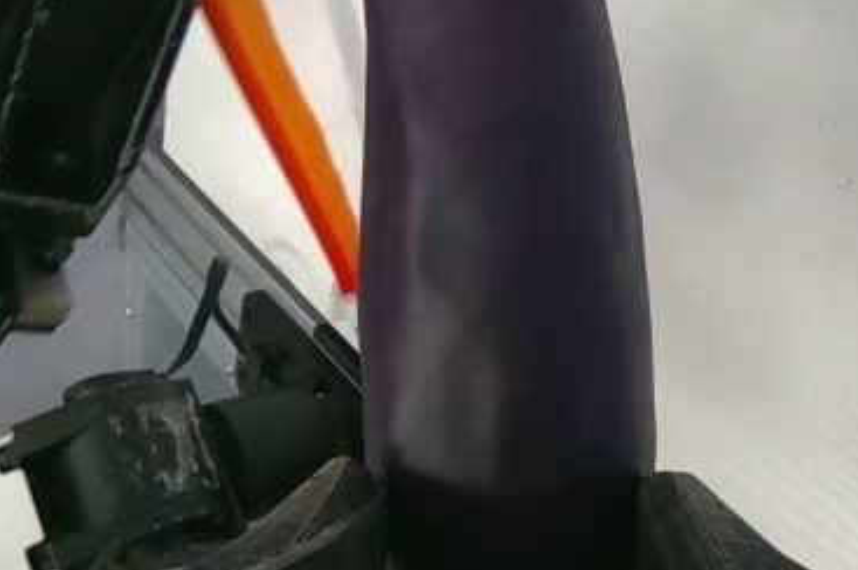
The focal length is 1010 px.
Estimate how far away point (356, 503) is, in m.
0.120
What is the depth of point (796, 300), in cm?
30.8
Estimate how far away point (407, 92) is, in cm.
12.5
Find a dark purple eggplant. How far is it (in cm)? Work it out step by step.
Position in the image: (506, 351)
Opposite edges: (361, 302), (646, 291)
Size in the image = sqrt((646 - 361)**2 + (302 - 291)**2) = 285 px
Physical size ~ 3.7 cm
Distance = focal length * physical size / size in the image = 1010 * 3.7 / 285 = 13.1 cm
